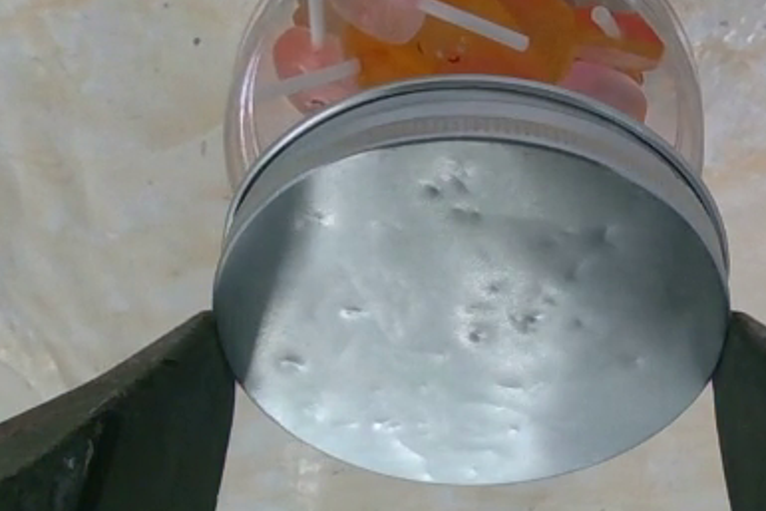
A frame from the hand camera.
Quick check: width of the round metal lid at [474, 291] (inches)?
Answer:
About 2.9 in across.
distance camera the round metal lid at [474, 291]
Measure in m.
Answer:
Approximately 0.127 m.
